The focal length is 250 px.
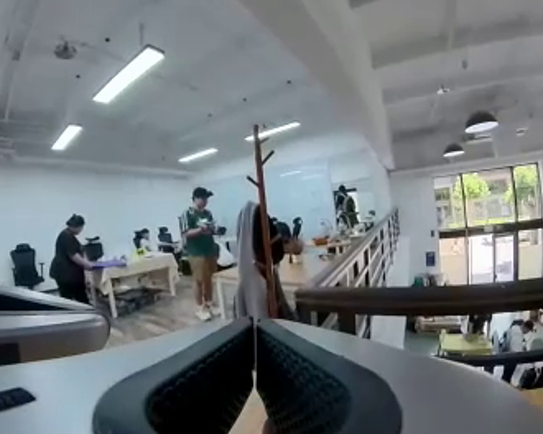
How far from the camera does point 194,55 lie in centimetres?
293.7

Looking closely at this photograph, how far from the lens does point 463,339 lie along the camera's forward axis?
13.917 feet

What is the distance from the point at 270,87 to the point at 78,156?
4157 millimetres

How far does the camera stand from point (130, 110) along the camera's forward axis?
13.480ft

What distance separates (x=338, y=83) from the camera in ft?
5.095

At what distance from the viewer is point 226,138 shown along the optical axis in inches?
224.10

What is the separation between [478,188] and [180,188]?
769.9cm

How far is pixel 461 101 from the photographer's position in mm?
4556

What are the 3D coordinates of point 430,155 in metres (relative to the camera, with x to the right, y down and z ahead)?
(4.146, -1.531, 5.752)

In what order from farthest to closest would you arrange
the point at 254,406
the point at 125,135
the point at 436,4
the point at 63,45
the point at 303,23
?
the point at 125,135
the point at 436,4
the point at 63,45
the point at 303,23
the point at 254,406

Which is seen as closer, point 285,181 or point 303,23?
point 303,23

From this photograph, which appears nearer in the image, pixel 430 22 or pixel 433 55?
pixel 430 22

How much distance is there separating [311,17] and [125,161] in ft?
17.579

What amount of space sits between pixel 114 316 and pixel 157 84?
365.3 centimetres

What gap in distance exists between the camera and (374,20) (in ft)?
8.588

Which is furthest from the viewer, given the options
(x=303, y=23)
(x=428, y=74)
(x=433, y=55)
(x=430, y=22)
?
(x=428, y=74)

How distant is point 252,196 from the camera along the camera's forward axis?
18.183 ft

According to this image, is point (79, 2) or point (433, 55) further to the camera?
point (433, 55)

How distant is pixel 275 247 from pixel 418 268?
6566mm

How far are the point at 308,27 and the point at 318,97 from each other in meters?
4.200

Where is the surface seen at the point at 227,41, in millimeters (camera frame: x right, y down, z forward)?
(-556, -2321, 2784)

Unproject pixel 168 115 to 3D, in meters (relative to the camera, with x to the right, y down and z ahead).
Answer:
(-2.155, -2.115, 4.669)

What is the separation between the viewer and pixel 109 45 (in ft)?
7.525
